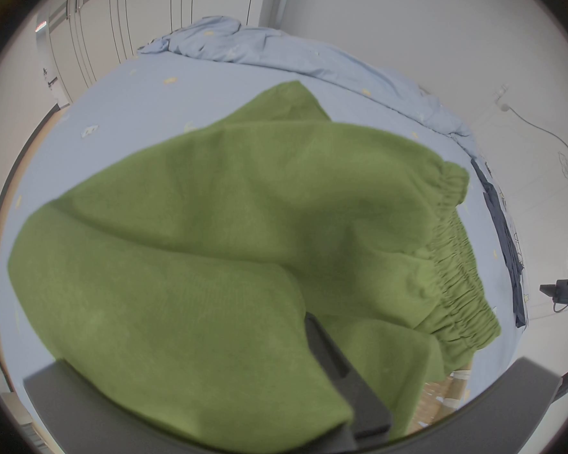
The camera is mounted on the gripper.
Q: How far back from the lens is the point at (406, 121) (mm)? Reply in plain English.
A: The camera sees the point at (406, 121) at a depth of 377 mm.
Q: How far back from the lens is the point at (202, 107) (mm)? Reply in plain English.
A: The camera sees the point at (202, 107) at a depth of 210 mm.
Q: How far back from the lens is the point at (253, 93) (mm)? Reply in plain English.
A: The camera sees the point at (253, 93) at a depth of 249 mm.
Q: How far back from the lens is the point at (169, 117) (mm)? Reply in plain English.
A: The camera sees the point at (169, 117) at a depth of 193 mm.
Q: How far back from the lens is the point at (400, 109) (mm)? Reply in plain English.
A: The camera sees the point at (400, 109) at a depth of 385 mm.
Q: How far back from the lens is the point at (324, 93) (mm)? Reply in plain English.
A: The camera sees the point at (324, 93) at a depth of 303 mm.
